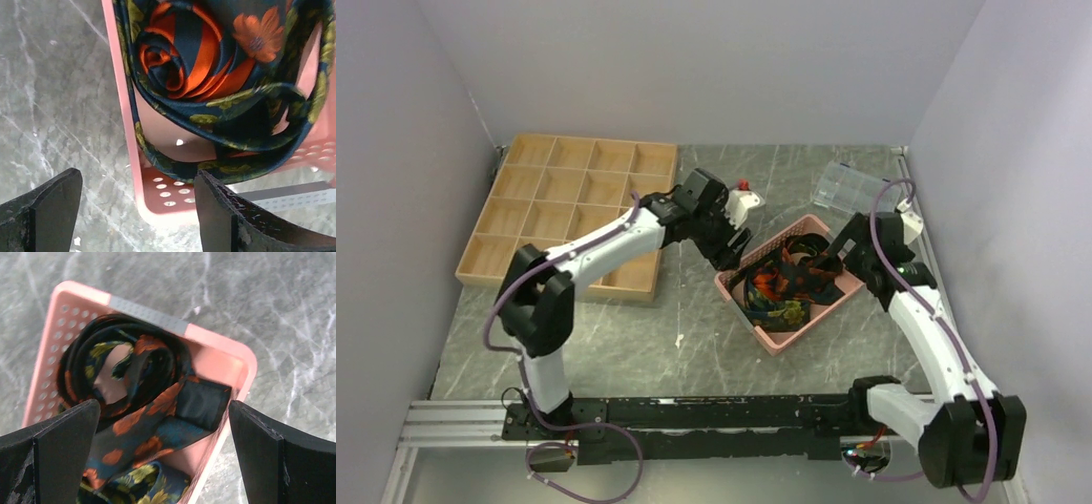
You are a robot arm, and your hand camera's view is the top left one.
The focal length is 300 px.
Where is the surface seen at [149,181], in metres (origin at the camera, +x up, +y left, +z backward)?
(-0.043, 0.015, -0.230)

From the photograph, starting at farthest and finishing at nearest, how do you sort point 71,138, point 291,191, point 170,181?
point 71,138 > point 170,181 > point 291,191

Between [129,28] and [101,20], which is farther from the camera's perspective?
[101,20]

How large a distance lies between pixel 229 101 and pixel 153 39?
0.241ft

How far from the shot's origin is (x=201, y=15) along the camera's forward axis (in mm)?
203

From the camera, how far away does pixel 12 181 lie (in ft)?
0.810

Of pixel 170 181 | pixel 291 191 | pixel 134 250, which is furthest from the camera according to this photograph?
pixel 134 250

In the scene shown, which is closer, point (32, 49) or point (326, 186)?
point (326, 186)

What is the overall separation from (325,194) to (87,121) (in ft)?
0.633

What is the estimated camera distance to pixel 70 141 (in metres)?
0.254

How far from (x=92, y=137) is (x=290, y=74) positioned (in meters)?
0.173

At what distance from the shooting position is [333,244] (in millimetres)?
43

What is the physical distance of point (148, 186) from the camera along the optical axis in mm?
220

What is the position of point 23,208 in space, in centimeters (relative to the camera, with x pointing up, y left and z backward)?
(-2.5, 4.4, -8.6)

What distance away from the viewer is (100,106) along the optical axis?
256 millimetres

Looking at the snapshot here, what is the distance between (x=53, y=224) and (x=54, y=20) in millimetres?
192

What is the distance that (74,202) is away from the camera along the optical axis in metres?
0.130

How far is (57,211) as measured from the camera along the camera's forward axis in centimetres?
10.6

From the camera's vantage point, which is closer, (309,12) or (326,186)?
(326,186)

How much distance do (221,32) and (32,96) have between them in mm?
160

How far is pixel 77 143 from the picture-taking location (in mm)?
255

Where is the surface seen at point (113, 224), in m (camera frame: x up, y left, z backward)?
(-0.092, 0.051, -0.269)

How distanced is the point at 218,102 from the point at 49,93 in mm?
140
